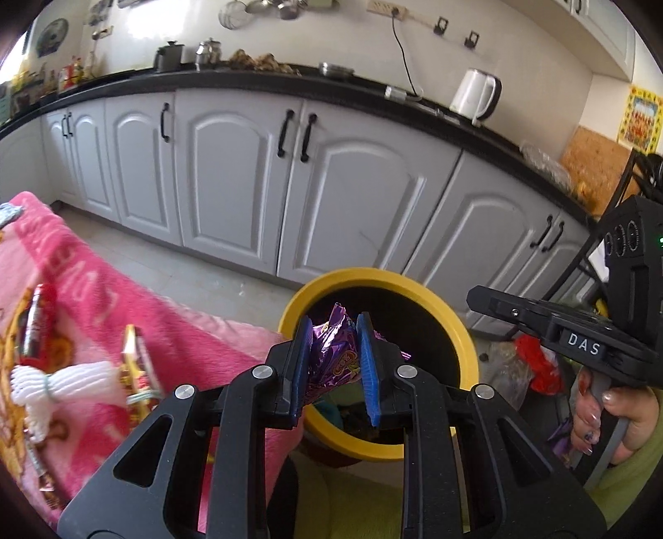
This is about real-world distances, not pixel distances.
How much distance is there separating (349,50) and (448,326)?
1.079 m

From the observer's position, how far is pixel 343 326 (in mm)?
106

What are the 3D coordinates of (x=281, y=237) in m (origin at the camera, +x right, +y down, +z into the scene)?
(-0.155, -0.081, 0.777)

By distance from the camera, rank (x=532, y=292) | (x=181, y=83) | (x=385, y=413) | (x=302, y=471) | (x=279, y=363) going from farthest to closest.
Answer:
(x=532, y=292) > (x=181, y=83) > (x=302, y=471) > (x=279, y=363) > (x=385, y=413)

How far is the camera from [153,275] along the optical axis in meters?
0.857

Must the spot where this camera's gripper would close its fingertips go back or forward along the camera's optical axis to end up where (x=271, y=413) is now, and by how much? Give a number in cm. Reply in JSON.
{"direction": "back", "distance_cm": 6.6}

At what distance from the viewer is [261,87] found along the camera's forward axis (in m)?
0.480

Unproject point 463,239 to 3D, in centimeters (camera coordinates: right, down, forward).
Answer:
(37.9, -6.9, 66.6)

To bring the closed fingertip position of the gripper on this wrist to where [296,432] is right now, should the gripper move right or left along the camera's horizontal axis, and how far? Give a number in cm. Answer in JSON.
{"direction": "left", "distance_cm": 2.9}

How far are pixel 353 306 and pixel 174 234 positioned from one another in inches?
31.70

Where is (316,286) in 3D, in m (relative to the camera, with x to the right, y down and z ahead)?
(-0.020, 0.030, 0.344)

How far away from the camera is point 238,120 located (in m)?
0.551

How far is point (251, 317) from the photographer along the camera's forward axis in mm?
863

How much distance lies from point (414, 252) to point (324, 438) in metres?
0.615

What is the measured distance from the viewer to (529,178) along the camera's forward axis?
1.593 feet

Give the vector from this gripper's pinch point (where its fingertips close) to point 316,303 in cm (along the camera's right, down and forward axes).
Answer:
(-2.0, 1.9, 21.2)

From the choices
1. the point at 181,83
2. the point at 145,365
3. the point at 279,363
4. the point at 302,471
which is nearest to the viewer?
the point at 279,363

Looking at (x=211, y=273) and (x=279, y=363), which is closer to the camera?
(x=279, y=363)

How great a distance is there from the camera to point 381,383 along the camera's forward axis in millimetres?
73

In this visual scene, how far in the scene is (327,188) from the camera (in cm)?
64.6

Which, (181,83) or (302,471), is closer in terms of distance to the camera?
(302,471)

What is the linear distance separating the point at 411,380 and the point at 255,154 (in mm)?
669

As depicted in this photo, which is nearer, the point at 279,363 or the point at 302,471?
the point at 279,363

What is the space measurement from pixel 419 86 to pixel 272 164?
0.735 meters

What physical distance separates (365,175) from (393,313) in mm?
359

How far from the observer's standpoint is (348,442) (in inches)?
7.90

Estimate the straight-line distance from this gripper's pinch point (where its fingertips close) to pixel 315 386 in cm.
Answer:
3.4
